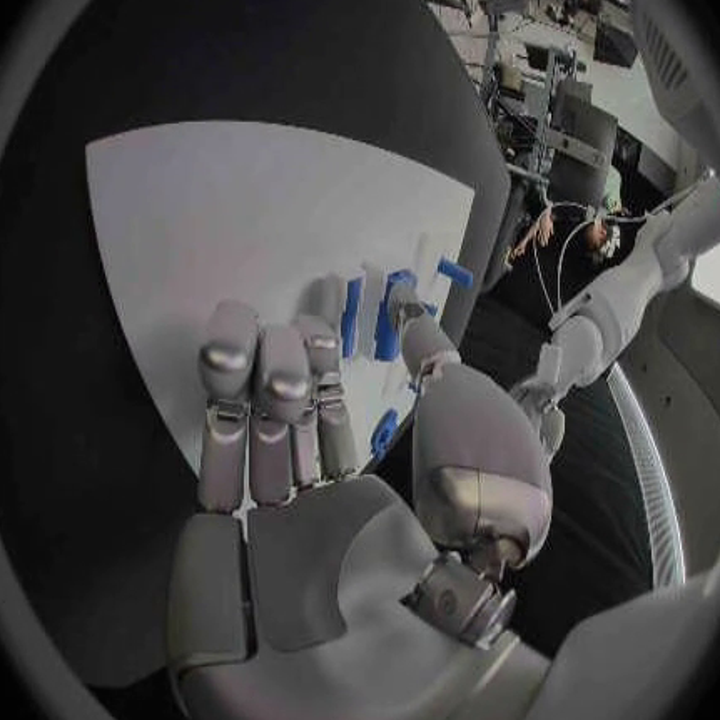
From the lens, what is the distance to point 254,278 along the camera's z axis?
97 millimetres

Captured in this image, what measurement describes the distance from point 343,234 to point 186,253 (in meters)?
0.087

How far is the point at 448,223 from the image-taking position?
0.236 metres

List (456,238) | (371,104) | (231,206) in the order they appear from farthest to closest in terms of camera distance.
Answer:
(456,238) > (371,104) > (231,206)

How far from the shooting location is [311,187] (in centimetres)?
9.7

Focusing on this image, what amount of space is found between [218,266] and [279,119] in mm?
58

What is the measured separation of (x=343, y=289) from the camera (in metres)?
0.149

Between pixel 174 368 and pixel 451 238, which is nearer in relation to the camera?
pixel 174 368

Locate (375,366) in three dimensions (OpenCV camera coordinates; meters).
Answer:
(0.016, 0.006, 0.239)

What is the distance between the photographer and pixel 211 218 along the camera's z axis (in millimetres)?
70

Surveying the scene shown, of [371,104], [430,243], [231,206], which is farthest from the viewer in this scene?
[430,243]

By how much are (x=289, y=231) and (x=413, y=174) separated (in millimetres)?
113

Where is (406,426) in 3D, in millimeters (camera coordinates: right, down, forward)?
(128, 148, 602)

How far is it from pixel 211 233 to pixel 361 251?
0.319 ft

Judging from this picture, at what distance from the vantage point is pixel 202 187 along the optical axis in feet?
0.203

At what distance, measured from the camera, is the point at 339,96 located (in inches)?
3.31

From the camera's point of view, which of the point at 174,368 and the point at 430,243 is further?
the point at 430,243

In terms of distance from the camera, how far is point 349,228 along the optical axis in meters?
0.129

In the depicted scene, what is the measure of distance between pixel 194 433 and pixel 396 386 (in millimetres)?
269

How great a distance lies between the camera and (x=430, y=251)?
219 mm

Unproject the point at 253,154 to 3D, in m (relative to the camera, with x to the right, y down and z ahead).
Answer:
(-0.043, -0.066, 0.070)

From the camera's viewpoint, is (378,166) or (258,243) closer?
(258,243)

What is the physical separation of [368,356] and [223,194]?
0.168m
